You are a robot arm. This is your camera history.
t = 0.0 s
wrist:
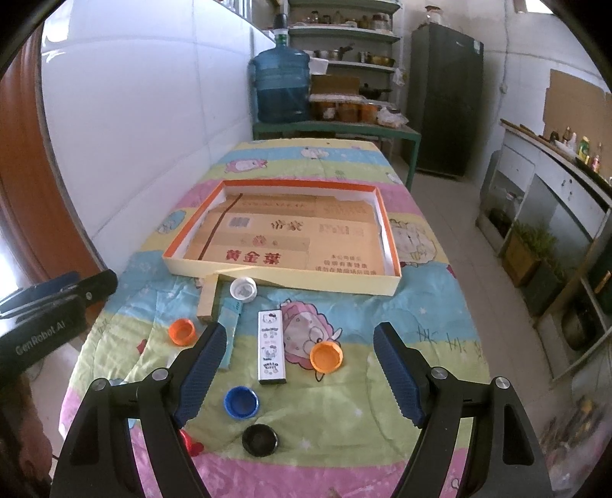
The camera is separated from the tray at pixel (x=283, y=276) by 265 millimetres.
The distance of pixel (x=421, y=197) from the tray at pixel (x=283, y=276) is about 1642 millimetres.
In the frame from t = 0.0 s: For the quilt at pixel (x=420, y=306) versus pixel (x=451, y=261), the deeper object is pixel (x=451, y=261).
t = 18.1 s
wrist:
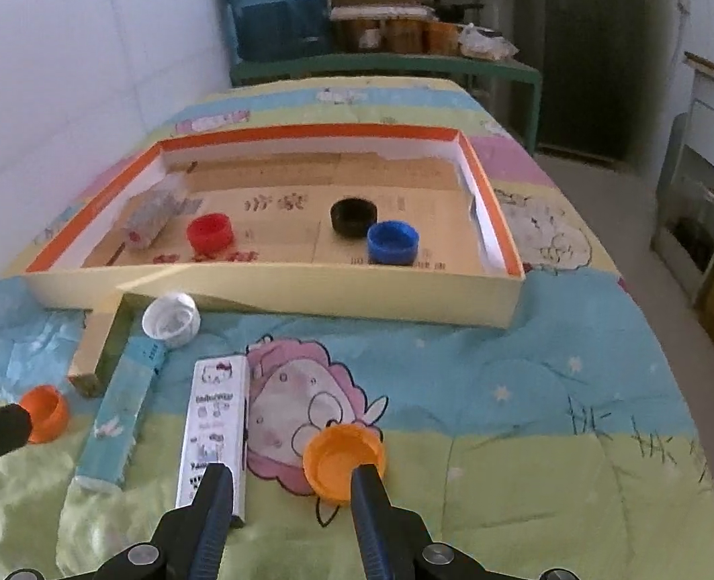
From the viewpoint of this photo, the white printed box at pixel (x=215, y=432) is 149 millimetres away.
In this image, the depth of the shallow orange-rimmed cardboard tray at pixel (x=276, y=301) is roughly 210 millimetres.
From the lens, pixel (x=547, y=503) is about 135 millimetres away.
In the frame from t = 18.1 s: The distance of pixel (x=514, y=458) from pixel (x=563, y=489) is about 26 millimetres.
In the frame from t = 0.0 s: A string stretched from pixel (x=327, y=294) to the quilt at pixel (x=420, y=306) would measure 115 millimetres.
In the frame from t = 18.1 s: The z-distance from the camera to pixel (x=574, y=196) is 1561 millimetres.
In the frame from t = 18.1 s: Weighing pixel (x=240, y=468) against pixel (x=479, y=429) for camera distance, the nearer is pixel (x=240, y=468).
